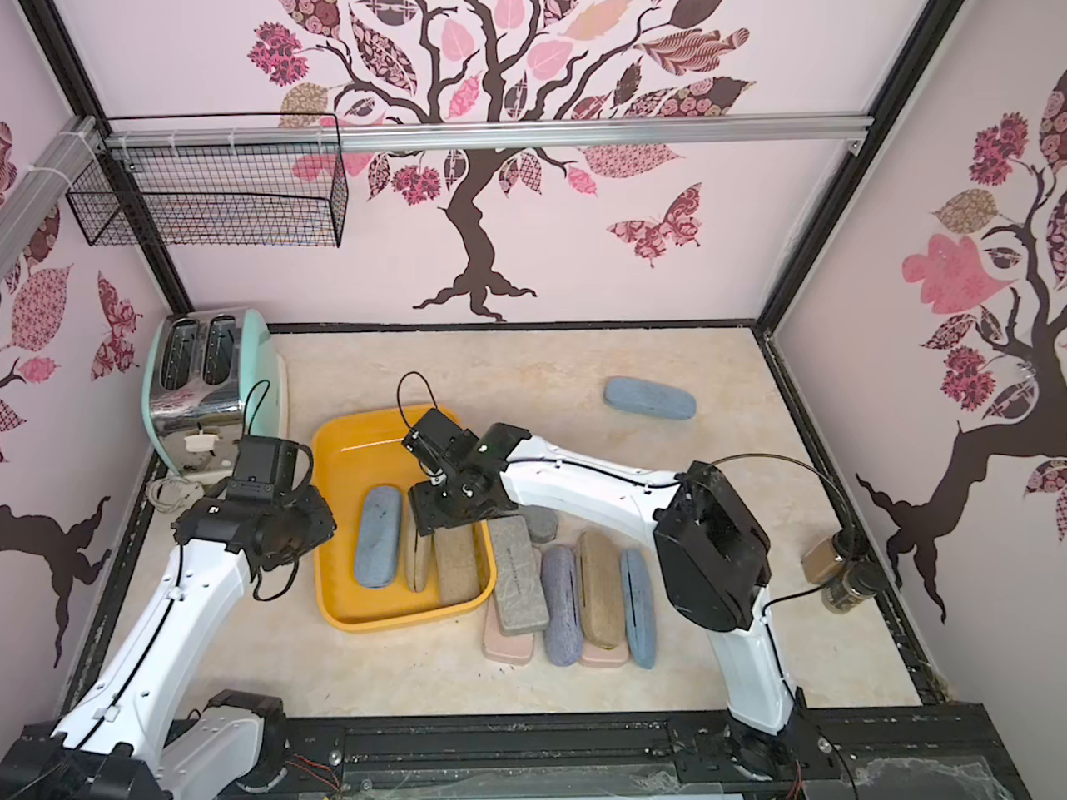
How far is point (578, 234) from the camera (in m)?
1.13
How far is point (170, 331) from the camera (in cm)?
97.1
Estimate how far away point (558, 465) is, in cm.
60.6
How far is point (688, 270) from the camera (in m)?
1.19
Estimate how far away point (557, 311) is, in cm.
126.3
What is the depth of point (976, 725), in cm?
78.4
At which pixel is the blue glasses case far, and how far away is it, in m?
(621, 391), 1.096 m
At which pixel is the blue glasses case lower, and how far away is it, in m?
(643, 641), 0.793 m
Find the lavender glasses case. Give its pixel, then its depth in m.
(562, 590), 0.833 m
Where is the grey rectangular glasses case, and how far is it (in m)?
(521, 587), 0.831 m
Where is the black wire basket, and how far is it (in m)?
(138, 190), 1.017 m
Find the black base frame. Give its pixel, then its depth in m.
(903, 779), 0.738 m
